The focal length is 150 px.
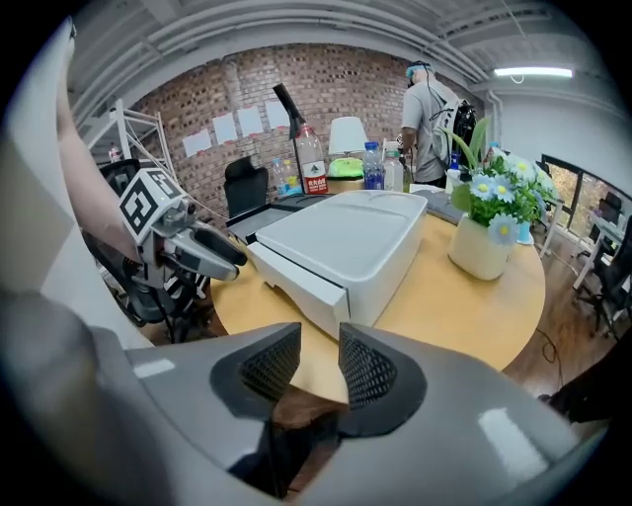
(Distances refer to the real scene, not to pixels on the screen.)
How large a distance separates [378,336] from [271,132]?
184.7 centimetres

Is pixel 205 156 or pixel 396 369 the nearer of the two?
pixel 396 369

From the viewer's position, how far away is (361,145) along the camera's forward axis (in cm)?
61.0

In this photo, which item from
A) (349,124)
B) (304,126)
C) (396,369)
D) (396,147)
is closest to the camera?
(396,369)

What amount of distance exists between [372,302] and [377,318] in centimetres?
4.8

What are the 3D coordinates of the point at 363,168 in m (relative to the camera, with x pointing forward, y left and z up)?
(0.440, -0.147, 0.269)

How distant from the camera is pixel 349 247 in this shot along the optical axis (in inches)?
5.93

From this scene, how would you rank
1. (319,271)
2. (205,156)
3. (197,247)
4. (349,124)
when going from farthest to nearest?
(205,156)
(349,124)
(197,247)
(319,271)

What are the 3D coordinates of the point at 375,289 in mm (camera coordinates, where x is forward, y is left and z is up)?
(121, -49, -32)

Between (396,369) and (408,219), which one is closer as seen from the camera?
(396,369)

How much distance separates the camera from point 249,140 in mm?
1272

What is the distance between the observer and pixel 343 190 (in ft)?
1.83

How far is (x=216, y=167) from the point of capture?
1306 mm

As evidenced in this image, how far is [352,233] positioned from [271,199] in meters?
1.68

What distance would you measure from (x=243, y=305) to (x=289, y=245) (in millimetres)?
137

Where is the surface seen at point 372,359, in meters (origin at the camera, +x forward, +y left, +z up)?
(0.070, -0.030, -0.060)

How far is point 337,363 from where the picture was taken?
130mm

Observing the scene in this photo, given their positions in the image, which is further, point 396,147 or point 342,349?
point 396,147

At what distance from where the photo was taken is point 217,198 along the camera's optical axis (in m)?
1.46

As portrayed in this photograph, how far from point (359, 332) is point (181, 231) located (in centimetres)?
24.1

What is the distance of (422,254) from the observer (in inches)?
9.48

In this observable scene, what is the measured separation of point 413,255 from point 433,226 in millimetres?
167

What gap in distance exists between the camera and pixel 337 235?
0.18 meters
